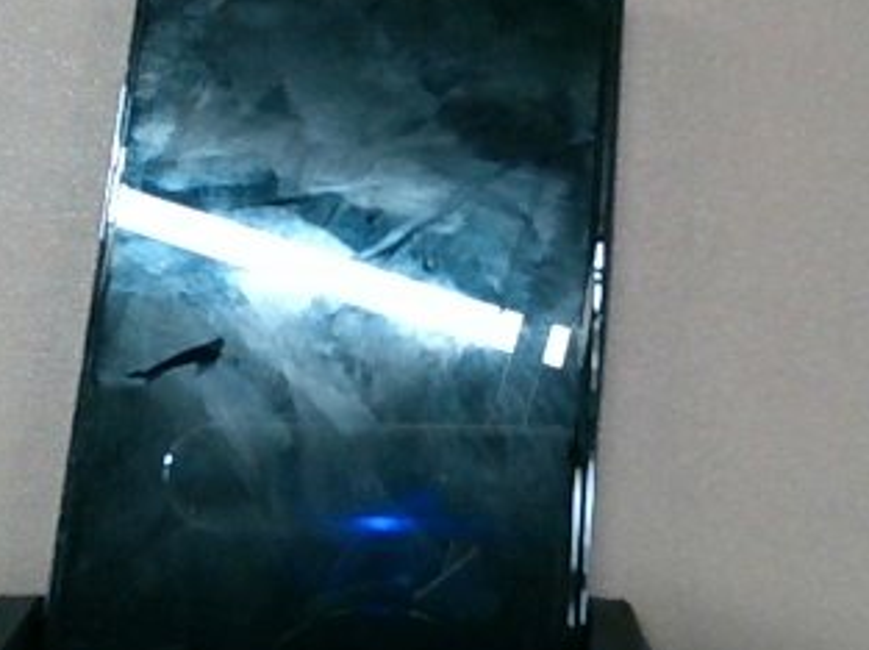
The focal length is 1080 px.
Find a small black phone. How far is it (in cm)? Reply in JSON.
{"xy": [317, 620], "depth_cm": 14.1}
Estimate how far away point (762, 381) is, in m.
0.16
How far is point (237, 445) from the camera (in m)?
0.15
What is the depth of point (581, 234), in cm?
14.9
